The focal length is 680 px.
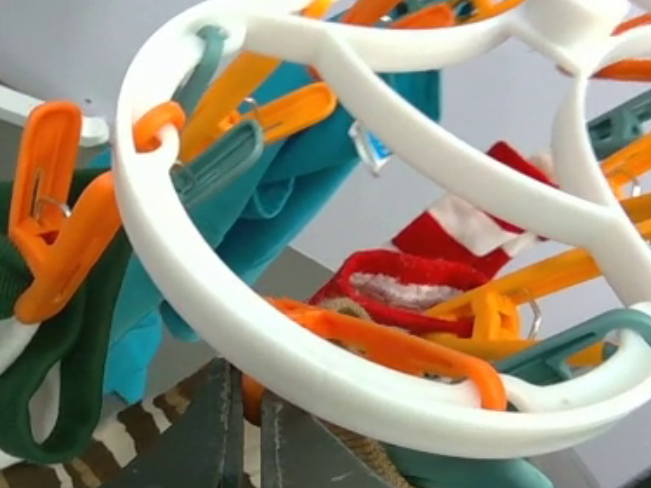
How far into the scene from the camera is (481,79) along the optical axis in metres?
0.766

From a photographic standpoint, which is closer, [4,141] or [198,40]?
[198,40]

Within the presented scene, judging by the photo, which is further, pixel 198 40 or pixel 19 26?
pixel 19 26

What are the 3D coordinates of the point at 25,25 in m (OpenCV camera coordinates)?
(-0.312, -0.228, 0.686)

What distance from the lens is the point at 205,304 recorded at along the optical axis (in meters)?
0.115

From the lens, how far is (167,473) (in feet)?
0.269

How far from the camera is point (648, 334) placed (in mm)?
148

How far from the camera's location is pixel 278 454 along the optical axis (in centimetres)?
9.1

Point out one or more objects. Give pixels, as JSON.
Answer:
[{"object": "orange clip", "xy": [56, 219]}]

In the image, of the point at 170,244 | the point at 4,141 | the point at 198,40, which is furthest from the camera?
the point at 4,141

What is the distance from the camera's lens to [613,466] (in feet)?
3.373

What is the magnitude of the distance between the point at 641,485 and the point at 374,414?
142 millimetres

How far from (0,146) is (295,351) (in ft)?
2.145

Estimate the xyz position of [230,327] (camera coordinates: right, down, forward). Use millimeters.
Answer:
(-17, 14, 115)

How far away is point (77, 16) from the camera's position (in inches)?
26.89

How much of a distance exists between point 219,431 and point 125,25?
0.673 meters

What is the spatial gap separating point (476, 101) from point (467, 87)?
0.072 feet

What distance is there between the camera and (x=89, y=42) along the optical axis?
705 mm
